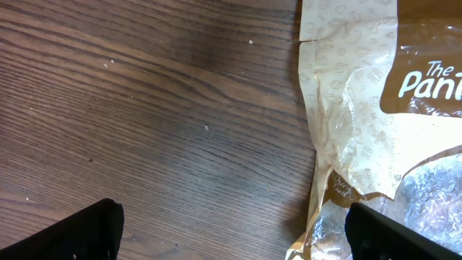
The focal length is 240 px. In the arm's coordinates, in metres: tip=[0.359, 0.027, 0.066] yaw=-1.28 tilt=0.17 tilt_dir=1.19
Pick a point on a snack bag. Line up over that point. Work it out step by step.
Snack bag: at (380, 62)
Where the gripper would land: (244, 143)
Error right in the picture: about 0.066 m
Error up in the picture: about 0.059 m
Picture right, in the arm's axes = (cos(yaw), sin(yaw)) = (cos(-1.28), sin(-1.28)) = (0.287, -0.958)
Picture up, in the arm's axes = (-sin(yaw), cos(yaw)) = (0.958, 0.287)
Move = error right * picture right + error up * picture up = 0.066 * (0.287, -0.958) + 0.059 * (0.958, 0.287) = (0.075, -0.046) m
New position = tip + move = (0.359, 0.027) + (0.075, -0.046) = (0.434, -0.019) m
Length of the move = sqrt(0.075^2 + (-0.046)^2) = 0.088 m
Lined up to begin with (within 0.02 m)? 0.088 >= 0.02, so no
